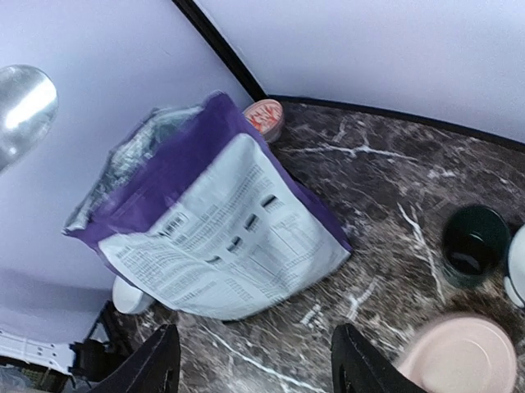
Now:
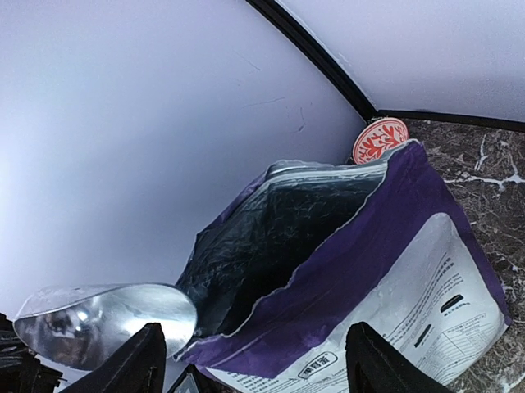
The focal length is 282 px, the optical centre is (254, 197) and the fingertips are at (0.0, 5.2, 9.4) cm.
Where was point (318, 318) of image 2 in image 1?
[171, 185]
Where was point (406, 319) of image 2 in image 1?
[231, 200]
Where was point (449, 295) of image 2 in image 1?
[264, 194]
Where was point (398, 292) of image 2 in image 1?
[220, 178]
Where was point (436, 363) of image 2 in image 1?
[274, 257]
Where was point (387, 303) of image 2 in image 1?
[214, 183]
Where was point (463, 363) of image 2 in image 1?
[299, 264]
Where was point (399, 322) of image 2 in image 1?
[225, 200]
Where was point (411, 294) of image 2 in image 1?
[230, 181]
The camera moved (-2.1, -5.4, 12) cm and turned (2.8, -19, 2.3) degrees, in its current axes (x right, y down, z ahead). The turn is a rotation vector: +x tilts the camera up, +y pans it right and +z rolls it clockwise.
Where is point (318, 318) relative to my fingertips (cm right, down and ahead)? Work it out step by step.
Same point in image 1: (171, 185)
Lens distortion: too large to triangulate
Estimated depth ≈ 10.7 cm
Right of the camera ≈ 2.7 cm
Down from the camera ≈ 5.0 cm
From the fingertips = (right, down, depth) - fingertips = (2.7, 5.0, 10.7) - (0.0, 5.2, 9.4) = (2.7, -0.2, 1.3) cm
Between the fingers? maybe
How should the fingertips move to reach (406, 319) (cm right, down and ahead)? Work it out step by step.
Same point in image 1: (231, 200)
Lens distortion: too large to triangulate
Estimated depth ≈ 12.3 cm
Right of the camera ≈ 7.9 cm
Down from the camera ≈ 6.4 cm
From the fingertips = (right, down, depth) - fingertips = (7.9, 6.4, 12.3) - (0.0, 5.2, 9.4) = (7.9, 1.2, 2.9) cm
Between the fingers? no
